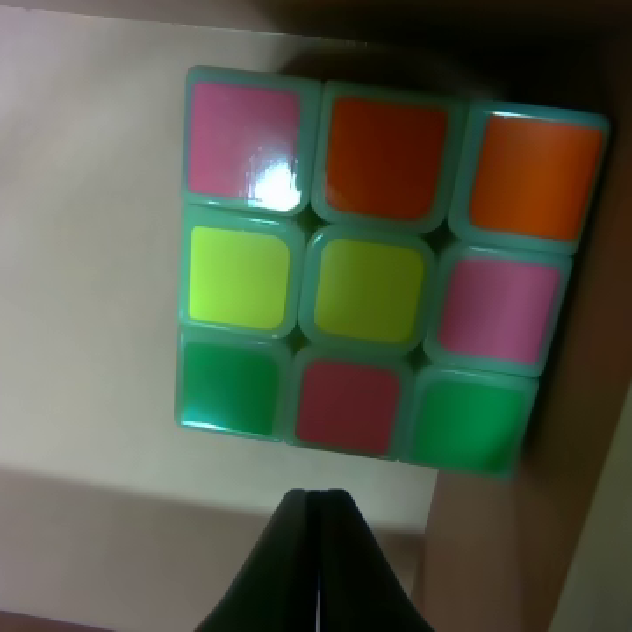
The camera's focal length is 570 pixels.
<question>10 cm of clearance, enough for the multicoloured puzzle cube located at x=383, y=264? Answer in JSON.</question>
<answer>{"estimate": true}</answer>
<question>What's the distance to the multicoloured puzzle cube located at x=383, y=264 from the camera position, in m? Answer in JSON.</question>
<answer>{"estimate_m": 0.079}</answer>
